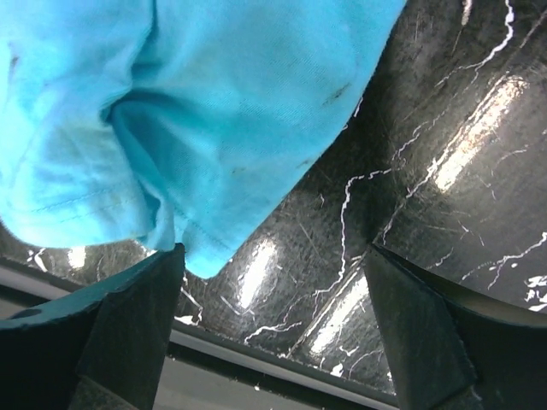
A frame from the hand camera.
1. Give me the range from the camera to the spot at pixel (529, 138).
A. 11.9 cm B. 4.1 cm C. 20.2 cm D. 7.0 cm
A
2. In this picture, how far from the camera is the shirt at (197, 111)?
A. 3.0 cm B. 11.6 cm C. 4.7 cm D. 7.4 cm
B
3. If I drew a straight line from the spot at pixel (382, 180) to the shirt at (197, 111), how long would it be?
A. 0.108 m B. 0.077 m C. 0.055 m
B
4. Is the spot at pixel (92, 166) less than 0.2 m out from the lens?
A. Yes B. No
A
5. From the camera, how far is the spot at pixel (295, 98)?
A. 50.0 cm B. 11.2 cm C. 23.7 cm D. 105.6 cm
B
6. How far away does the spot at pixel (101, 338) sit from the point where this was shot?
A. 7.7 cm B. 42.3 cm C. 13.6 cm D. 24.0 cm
A
